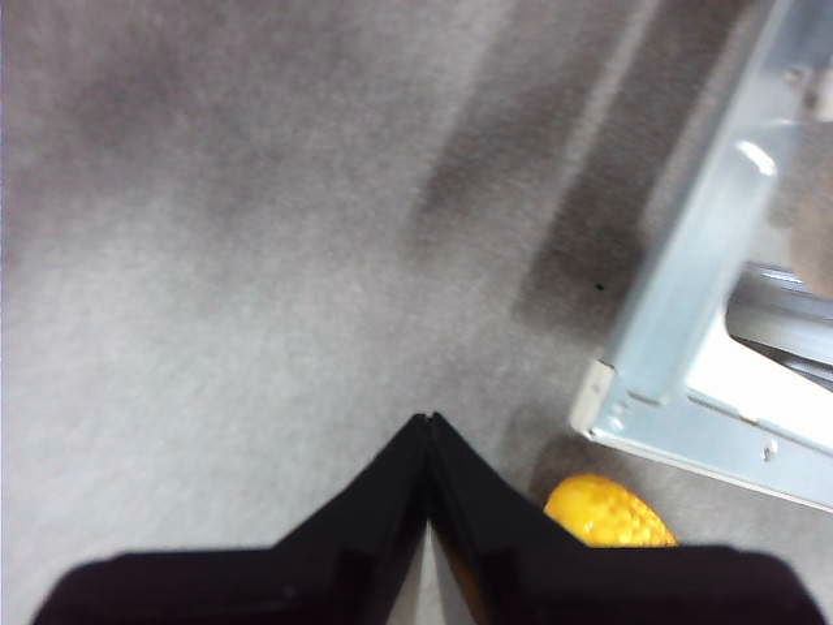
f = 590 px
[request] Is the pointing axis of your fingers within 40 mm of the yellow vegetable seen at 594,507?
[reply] No.
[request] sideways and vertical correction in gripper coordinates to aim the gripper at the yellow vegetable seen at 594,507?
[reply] 5.5 cm right; 6.0 cm down.
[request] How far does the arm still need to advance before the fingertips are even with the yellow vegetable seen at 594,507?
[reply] Approx. 5.9 cm.
